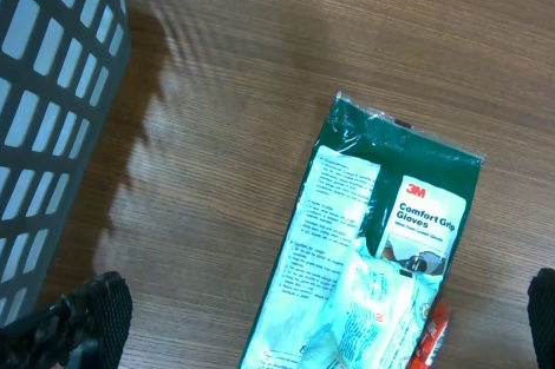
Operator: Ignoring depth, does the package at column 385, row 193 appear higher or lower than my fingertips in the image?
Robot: Higher.
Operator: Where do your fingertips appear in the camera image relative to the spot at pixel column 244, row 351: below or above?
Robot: Above.
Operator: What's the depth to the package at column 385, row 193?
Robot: 300 millimetres.
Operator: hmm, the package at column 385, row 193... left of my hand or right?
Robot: Right.
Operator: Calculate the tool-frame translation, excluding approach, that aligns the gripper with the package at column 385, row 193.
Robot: 43 millimetres to the right, 85 millimetres down.
